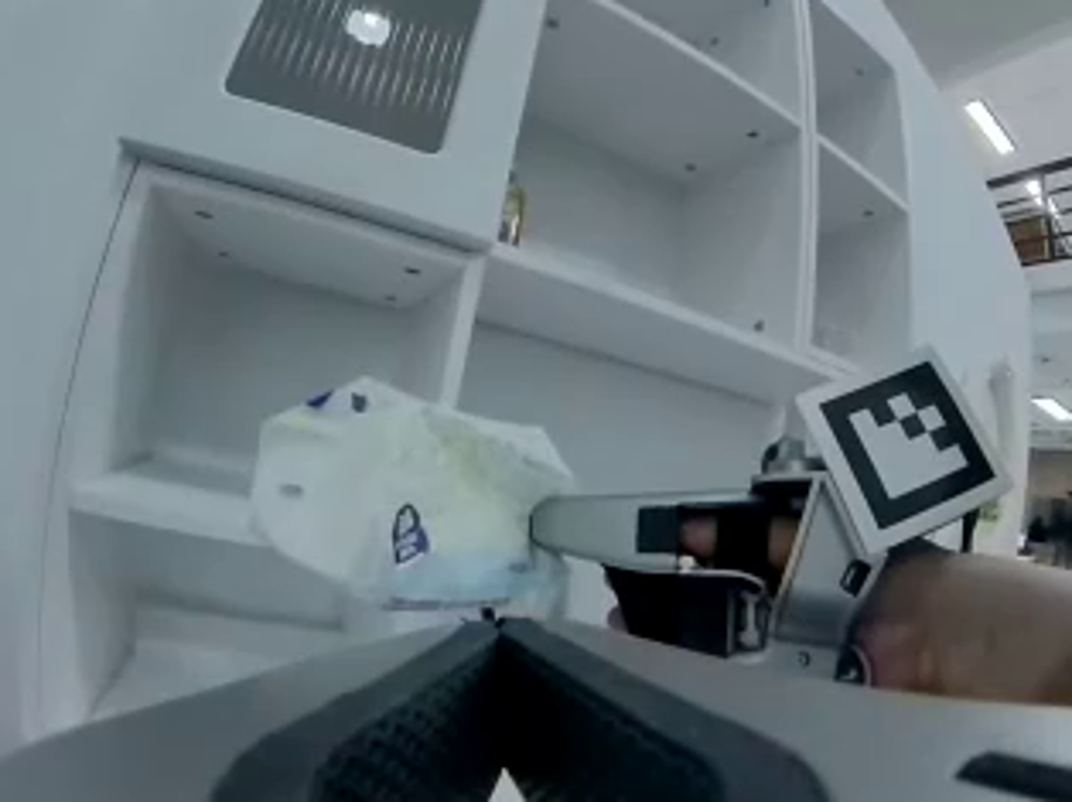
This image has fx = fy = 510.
Any pack in view? Write 1 for yes and 0 for no. -> 1
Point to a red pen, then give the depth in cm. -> red pen not visible
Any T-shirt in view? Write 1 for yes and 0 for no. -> 0
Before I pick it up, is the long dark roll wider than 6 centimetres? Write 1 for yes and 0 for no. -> long dark roll not found
